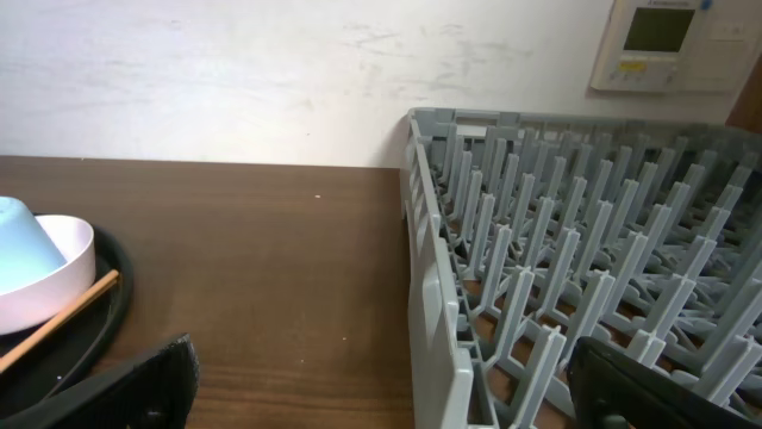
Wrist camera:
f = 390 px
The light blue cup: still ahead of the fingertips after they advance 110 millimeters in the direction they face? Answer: yes
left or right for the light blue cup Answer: left
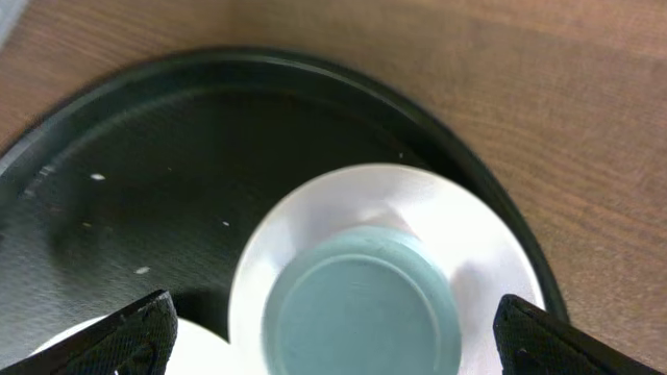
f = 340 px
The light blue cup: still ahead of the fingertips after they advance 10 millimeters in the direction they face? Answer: yes
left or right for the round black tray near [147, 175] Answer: left
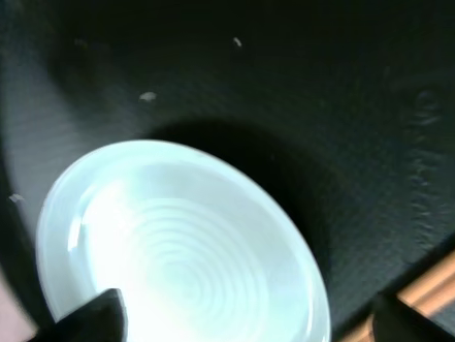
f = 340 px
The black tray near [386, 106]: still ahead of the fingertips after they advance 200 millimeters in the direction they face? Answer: no
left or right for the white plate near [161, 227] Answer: left
